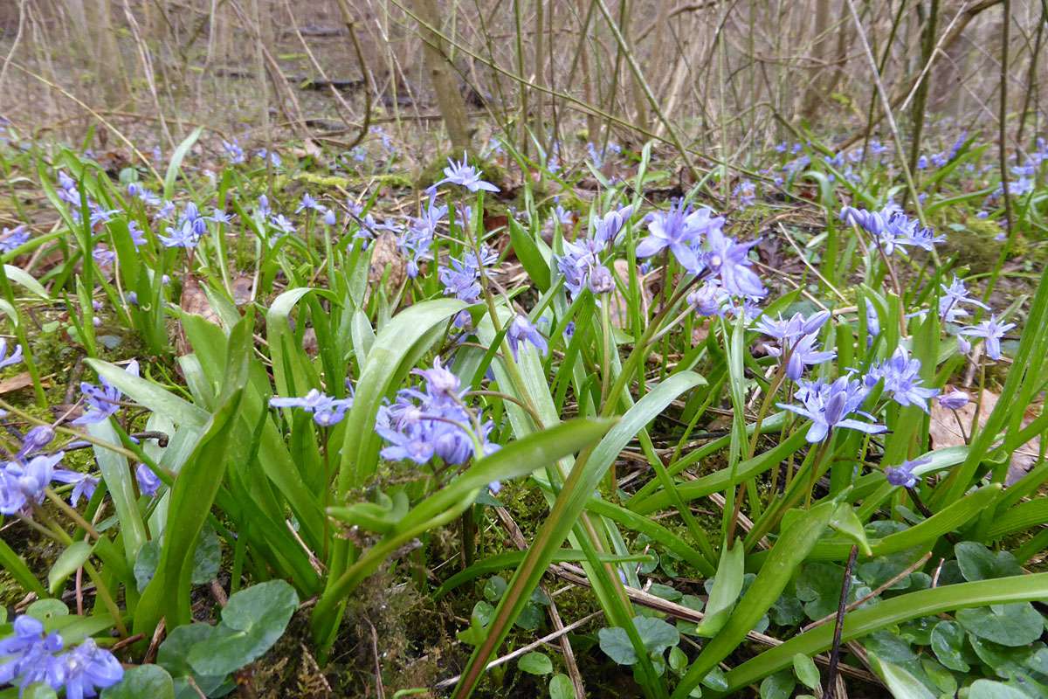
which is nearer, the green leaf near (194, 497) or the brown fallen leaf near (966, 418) The green leaf.
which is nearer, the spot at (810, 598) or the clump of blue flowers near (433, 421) The clump of blue flowers near (433, 421).
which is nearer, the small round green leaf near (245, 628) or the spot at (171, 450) The small round green leaf near (245, 628).
